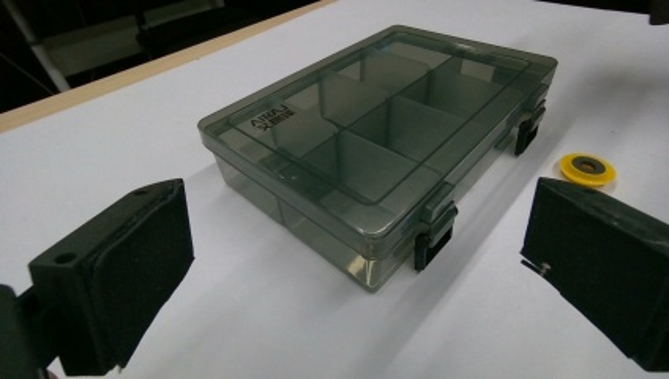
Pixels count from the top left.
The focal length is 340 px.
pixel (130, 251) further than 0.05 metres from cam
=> Yes
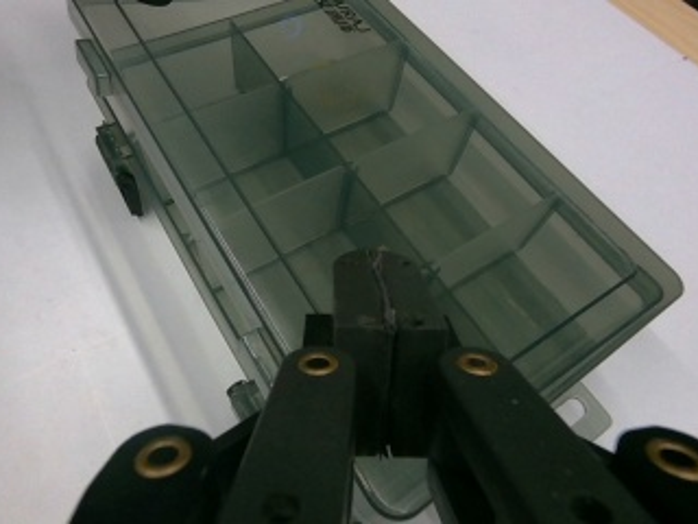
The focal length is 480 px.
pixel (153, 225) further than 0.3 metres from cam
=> No
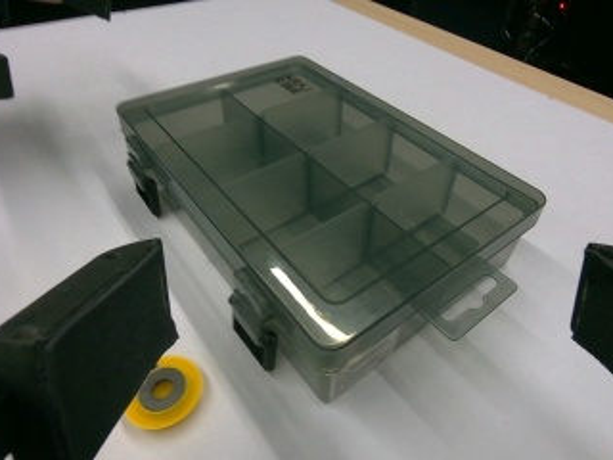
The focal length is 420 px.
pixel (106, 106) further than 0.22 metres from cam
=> Yes
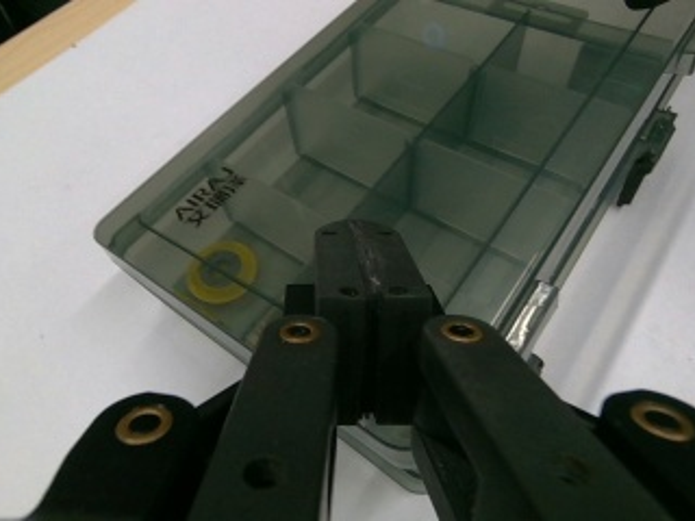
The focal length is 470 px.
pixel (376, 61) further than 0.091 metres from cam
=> Yes
